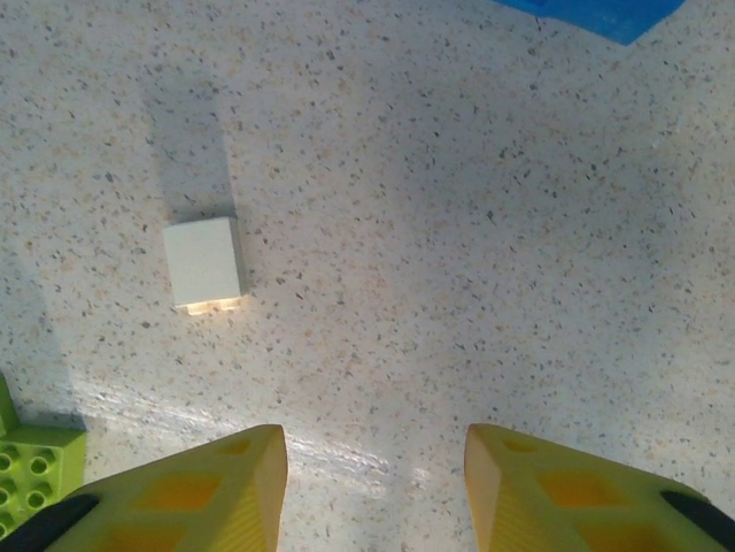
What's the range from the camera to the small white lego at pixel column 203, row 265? 20.8 cm
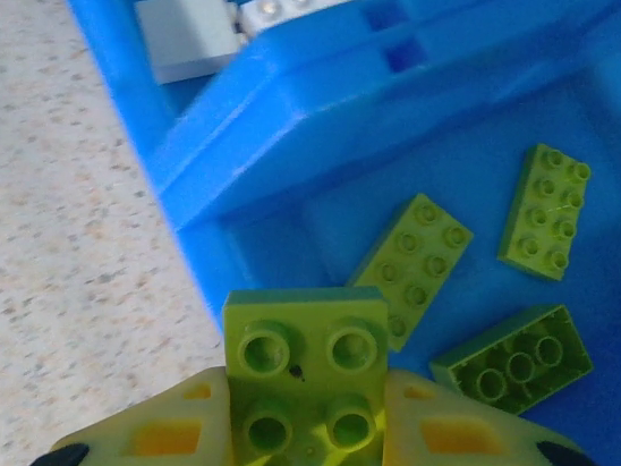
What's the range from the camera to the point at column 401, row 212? 20.5 cm
